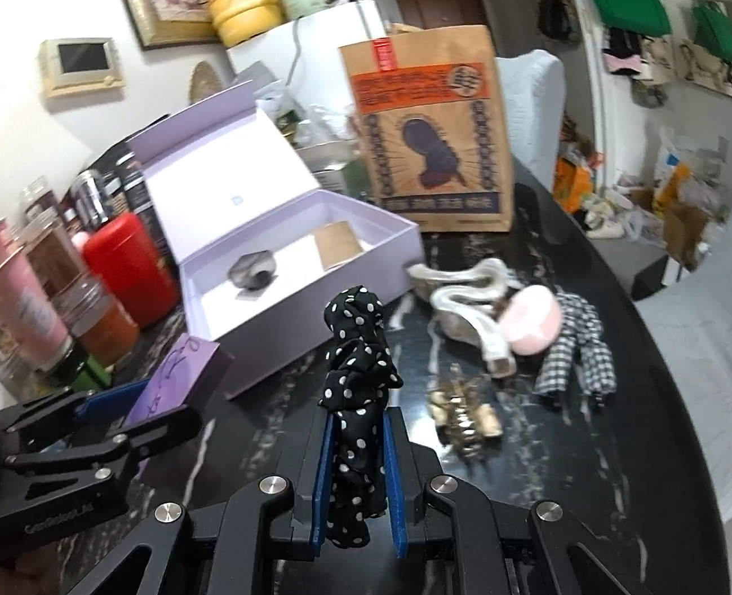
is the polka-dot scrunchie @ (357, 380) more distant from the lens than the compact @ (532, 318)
no
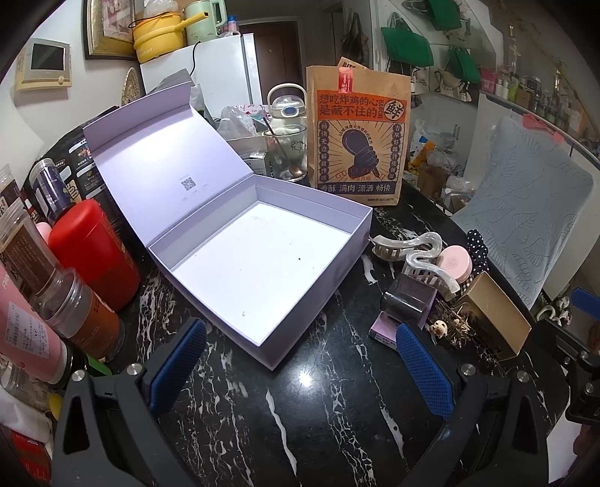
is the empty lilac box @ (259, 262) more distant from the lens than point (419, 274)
yes
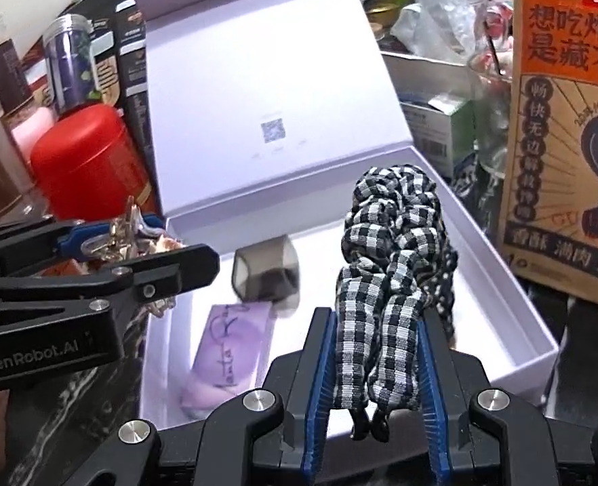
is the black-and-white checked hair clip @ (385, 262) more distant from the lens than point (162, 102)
no
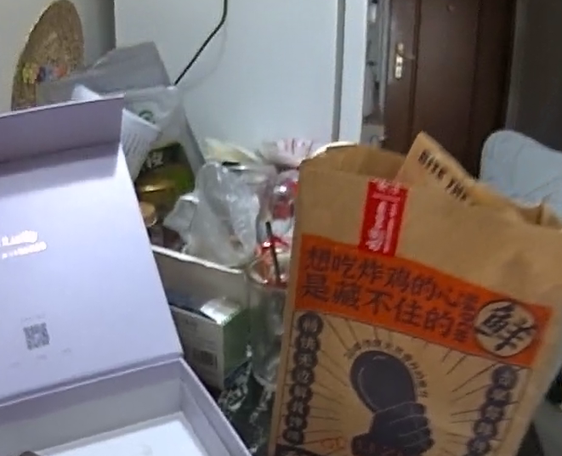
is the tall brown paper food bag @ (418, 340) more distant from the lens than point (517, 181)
no
